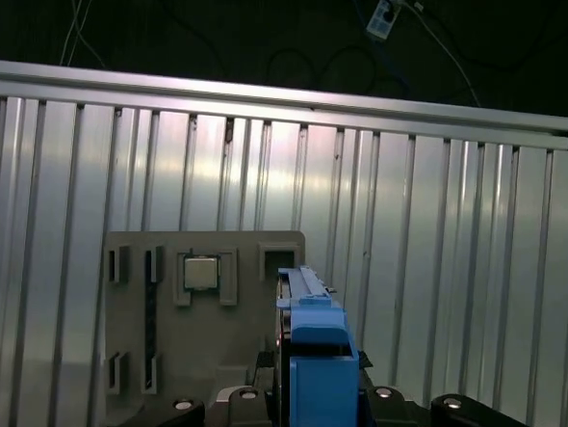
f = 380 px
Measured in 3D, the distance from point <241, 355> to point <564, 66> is 153 centimetres.
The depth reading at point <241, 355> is 40 centimetres.
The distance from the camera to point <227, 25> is 125 centimetres.
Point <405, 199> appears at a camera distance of 42 centimetres.
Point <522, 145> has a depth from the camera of 42 centimetres.
